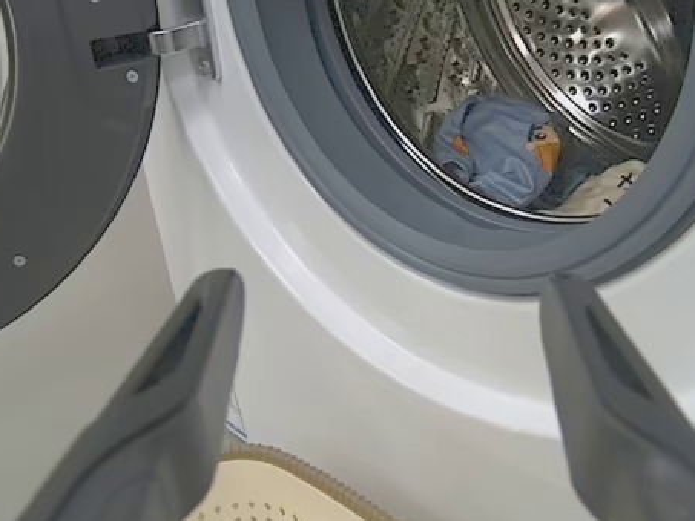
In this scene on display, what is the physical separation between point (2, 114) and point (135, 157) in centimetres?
9.0

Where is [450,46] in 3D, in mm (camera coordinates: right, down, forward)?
(86, -180, 609)

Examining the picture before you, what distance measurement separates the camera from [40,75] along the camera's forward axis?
45.0cm

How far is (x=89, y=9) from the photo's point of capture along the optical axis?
445mm

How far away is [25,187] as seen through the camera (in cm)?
48.7

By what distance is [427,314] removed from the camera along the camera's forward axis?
1.543ft

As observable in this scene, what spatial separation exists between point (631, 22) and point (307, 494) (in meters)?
0.450

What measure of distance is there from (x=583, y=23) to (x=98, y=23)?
0.397 metres

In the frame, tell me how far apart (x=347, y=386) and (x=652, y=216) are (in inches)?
10.53

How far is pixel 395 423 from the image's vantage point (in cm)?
51.1

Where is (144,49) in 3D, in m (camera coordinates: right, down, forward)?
(-0.131, -0.138, 0.478)

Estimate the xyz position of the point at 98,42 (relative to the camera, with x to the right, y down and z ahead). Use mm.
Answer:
(-156, -138, 462)

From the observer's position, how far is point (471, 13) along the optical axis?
2.029ft

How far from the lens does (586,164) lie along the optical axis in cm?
55.6

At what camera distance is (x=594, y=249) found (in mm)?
355

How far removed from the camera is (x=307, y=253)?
20.92 inches
